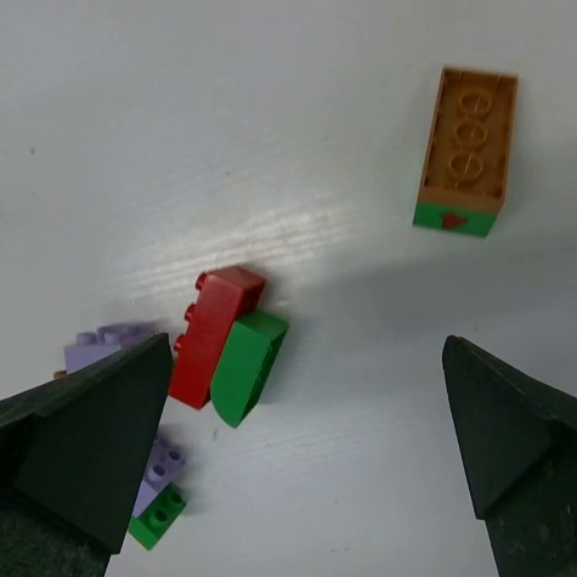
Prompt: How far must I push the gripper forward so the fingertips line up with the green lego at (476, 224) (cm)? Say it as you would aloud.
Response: Six centimetres

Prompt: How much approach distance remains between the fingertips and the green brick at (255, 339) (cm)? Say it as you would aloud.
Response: Four centimetres

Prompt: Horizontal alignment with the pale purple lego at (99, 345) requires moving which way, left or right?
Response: Left

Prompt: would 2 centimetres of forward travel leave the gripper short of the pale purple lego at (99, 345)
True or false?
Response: True

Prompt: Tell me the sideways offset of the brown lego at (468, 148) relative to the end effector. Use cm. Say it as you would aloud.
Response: Right by six centimetres

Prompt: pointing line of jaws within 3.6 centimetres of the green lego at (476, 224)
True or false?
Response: False

